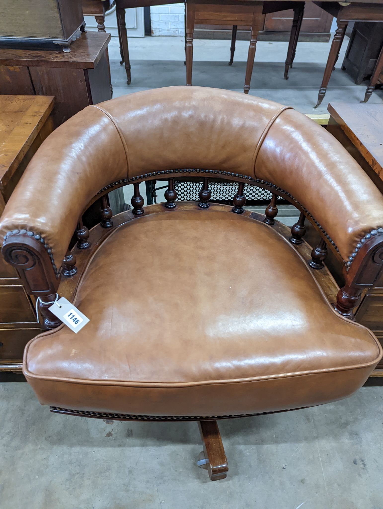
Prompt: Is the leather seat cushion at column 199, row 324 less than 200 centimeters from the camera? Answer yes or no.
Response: Yes.

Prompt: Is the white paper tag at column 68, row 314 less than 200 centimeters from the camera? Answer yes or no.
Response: Yes.

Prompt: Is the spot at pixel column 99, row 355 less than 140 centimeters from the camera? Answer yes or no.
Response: Yes.

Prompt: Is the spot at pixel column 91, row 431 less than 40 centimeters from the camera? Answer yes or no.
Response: No.

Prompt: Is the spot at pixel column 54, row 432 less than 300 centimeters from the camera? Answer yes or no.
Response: Yes.

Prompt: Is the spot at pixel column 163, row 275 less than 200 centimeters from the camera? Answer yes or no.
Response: Yes.

